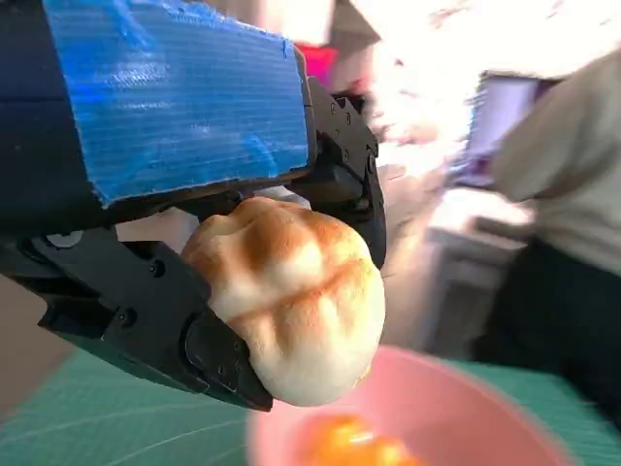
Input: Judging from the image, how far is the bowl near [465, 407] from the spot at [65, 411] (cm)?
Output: Going straight from the bowl near [465, 407] to the spot at [65, 411] covers 31.8 cm.
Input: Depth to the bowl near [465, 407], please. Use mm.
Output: Measured from the camera, the bowl near [465, 407] is 290 mm away.
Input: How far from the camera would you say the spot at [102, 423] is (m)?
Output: The spot at [102, 423] sits 0.300 m from the camera.
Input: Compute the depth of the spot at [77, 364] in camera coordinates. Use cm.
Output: Relative to the camera, the spot at [77, 364] sits at a depth of 35.7 cm.
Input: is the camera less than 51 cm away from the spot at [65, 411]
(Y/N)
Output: Y
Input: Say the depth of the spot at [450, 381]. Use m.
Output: The spot at [450, 381] has a depth from the camera of 0.298 m.
